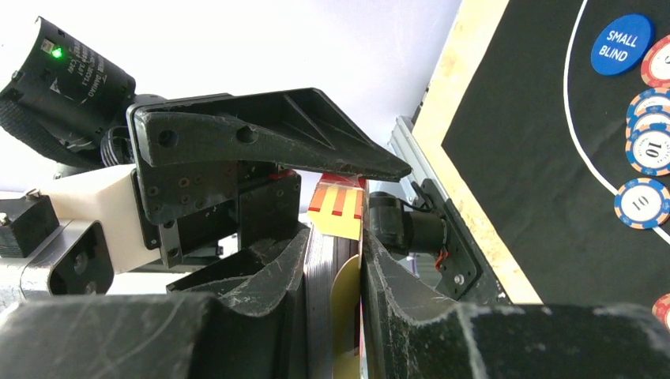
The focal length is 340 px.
Identify whichever of the point at 133,245 and the point at 638,243 lies farther from the camera.
The point at 638,243.
Measure the straight-line distance from the point at 133,245 to the point at 638,243.
0.355 m.
Range to the point at 644,154?
0.262 m.
Estimate depth: the point at 472,189.
0.476 m.
Between the point at 68,148 and the point at 111,15, what's closest to the camera?
The point at 68,148.
From this vantage point, how far off is the point at 225,213?
0.215 m.
What distance separates the point at 225,213 from the point at 644,154?
0.313 m.
